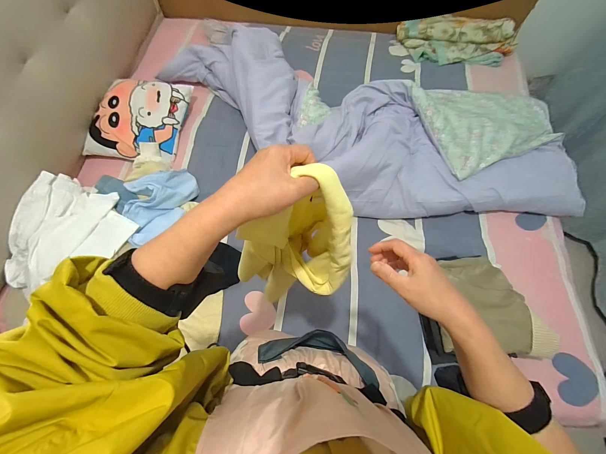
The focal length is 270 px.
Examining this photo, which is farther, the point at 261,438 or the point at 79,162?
the point at 79,162

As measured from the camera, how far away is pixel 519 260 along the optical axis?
932 millimetres

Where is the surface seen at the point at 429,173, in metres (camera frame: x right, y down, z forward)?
(0.460, -0.195, 0.967)

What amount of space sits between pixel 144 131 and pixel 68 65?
0.36 m

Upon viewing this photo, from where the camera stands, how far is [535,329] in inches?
28.43

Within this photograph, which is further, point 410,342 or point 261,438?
point 410,342

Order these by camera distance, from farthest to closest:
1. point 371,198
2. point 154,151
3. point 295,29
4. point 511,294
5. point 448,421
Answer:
1. point 295,29
2. point 154,151
3. point 371,198
4. point 511,294
5. point 448,421

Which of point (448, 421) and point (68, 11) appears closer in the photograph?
point (448, 421)

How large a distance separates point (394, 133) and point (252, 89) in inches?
21.61

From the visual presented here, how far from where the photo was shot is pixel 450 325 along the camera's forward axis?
0.974 feet

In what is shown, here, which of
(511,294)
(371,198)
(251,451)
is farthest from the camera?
(371,198)

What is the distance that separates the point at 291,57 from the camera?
1.35 meters

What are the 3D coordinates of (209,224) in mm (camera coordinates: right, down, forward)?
(-85, -2, 240)

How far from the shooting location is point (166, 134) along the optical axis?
3.662 ft

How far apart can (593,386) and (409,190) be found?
0.77m

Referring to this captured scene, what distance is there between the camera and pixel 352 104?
40.25 inches

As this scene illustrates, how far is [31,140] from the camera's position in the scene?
929 millimetres

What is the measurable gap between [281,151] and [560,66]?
194.3 cm

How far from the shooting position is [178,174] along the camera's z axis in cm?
100.6

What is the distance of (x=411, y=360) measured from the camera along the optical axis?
81.4 centimetres

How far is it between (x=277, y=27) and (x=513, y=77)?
119.7cm

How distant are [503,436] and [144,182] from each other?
1114 mm

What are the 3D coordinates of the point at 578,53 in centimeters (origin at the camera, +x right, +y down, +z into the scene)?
(137.1, -86.3, 132.5)
